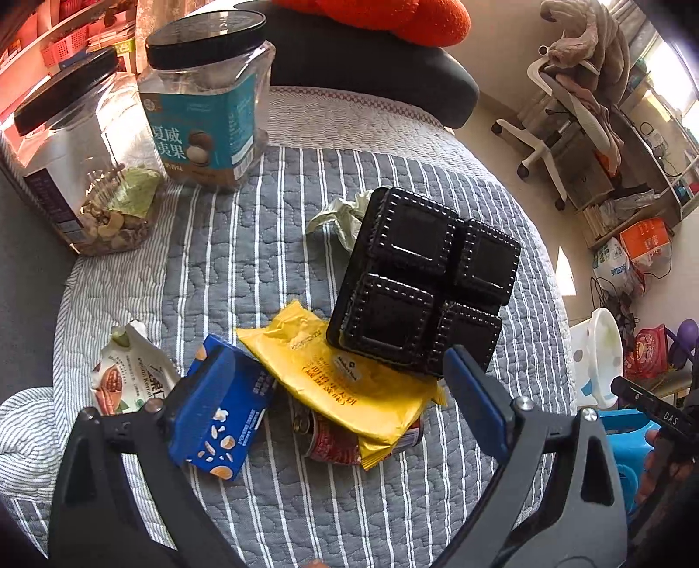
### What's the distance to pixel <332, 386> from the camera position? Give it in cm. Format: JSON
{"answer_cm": 15.5}

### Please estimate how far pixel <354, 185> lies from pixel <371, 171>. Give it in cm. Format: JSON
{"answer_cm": 3.2}

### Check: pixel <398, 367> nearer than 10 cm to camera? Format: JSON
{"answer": false}

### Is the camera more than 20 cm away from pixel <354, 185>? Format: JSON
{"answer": true}

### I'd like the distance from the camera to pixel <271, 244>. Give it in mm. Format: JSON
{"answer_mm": 229}

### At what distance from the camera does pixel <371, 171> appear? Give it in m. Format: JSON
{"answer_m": 0.285}

